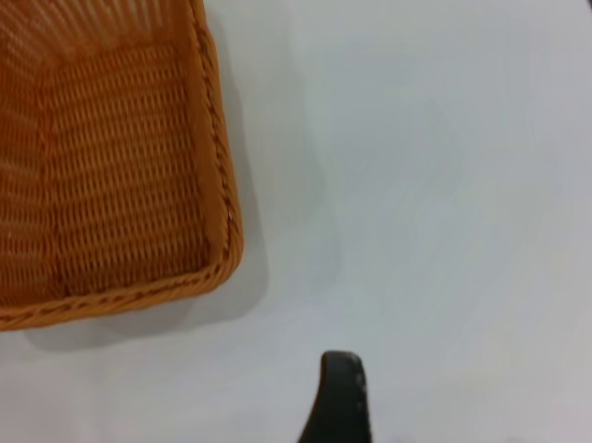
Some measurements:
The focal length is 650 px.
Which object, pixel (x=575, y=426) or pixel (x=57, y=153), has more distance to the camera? pixel (x=57, y=153)
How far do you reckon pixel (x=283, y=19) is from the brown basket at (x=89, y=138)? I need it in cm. 20.2 cm
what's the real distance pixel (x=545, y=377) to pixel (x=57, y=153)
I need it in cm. 42.5 cm
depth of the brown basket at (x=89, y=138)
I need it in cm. 56.1 cm
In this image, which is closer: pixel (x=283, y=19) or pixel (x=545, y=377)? pixel (x=545, y=377)
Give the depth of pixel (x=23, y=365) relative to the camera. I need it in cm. 49.9 cm
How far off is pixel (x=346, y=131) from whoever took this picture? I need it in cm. 54.7 cm
